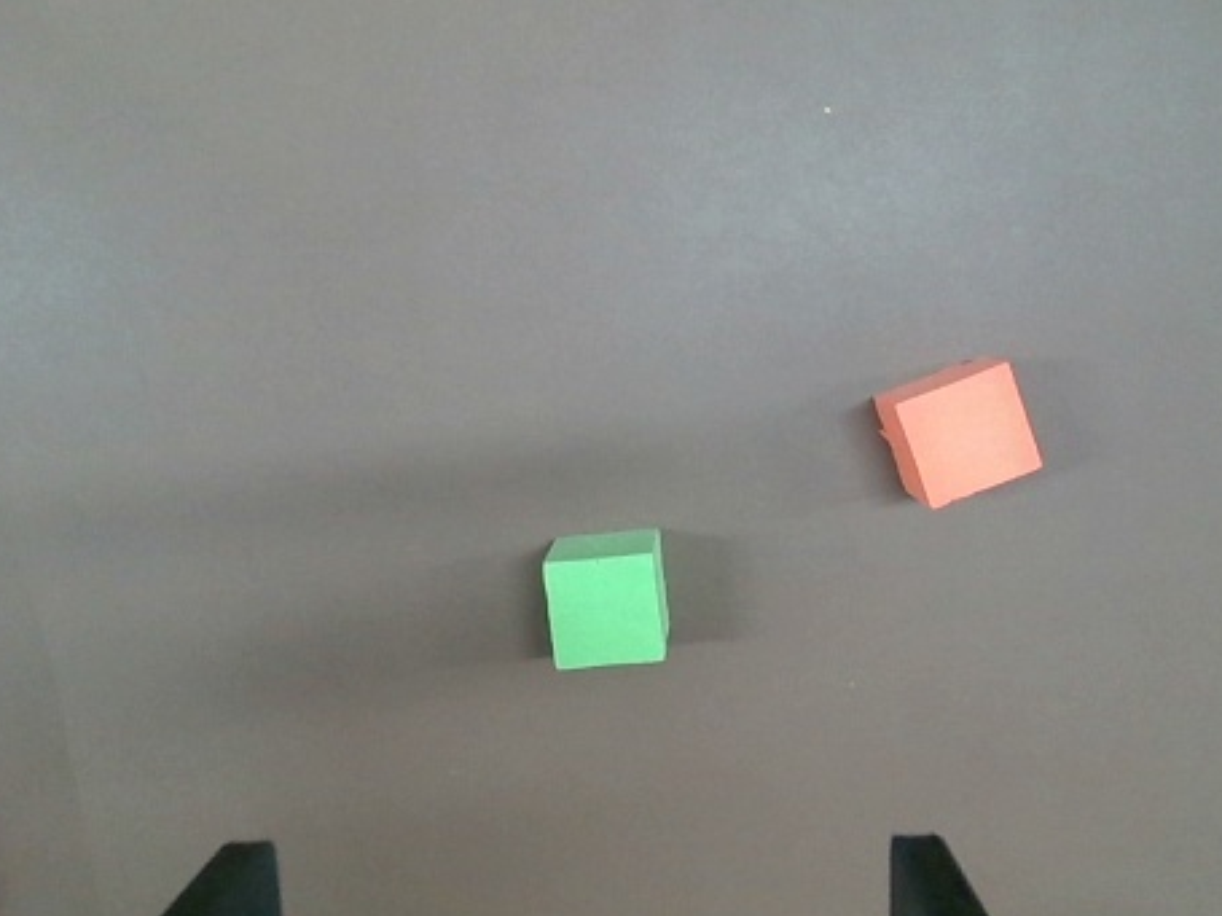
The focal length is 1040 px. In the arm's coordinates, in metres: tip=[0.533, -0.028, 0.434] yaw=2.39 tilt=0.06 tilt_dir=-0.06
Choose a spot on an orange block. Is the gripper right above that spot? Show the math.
Orange block: pixel (960, 433)
Spot straight below the gripper: (663, 462)
Offset right in the image ≈ 0.153 m
Offset up in the image ≈ 0.022 m
Image right, in the arm's axes = (cos(yaw), sin(yaw)) = (cos(2.39), sin(2.39)) = (-0.731, 0.683)
Image up, in the arm's axes = (-sin(yaw), cos(yaw)) = (-0.683, -0.731)
Move = offset right × image right + offset up × image up = 0.153 × (-0.731, 0.683) + 0.022 × (-0.683, -0.731) = (-0.127, 0.088) m
Target = tip + move = (0.533, -0.028) + (-0.127, 0.088) = (0.406, 0.060) m
Distance to move = √((-0.127)² + 0.088²) = 0.155 m
Lined up (within 0.02 m)? 0.155 ≥ 0.02, so no
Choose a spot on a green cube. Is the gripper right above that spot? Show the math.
Green cube: pixel (602, 600)
Spot straight below the gripper: (663, 462)
Offset right in the image ≈ -0.031 m
Offset up in the image ≈ -0.065 m
Image right, in the arm's axes = (cos(yaw), sin(yaw)) = (cos(2.39), sin(2.39)) = (-0.731, 0.683)
Image up, in the arm's axes = (-sin(yaw), cos(yaw)) = (-0.683, -0.731)
Move = offset right × image right + offset up × image up = -0.031 × (-0.731, 0.683) + (-0.065) × (-0.683, -0.731) = (0.067, 0.026) m
Target = tip + move = (0.533, -0.028) + (0.067, 0.026) = (0.600, -0.002) m
Distance to move = √(0.067² + 0.026²) = 0.072 m
Lined up (within 0.02 m)? 0.072 ≥ 0.02, so no
